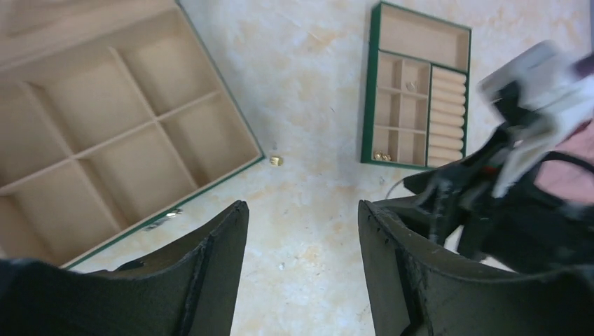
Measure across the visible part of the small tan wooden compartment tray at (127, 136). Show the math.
Real size ≈ 17.7 cm
Edge pixels: (47, 47), (142, 222)
Size in the image = sqrt((142 - 47)^2 + (222 - 47)^2) = 199 px
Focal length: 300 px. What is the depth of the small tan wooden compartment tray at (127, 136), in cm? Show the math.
Depth = focal length * real size / size in the image = 300 * 17.7 / 199 = 26.7 cm
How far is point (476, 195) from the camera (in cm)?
17.7
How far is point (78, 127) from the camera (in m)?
0.30
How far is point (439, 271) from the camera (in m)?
0.06
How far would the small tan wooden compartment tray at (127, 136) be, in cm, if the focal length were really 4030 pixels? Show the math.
Depth = focal length * real size / size in the image = 4030 * 17.7 / 199 = 358.4 cm
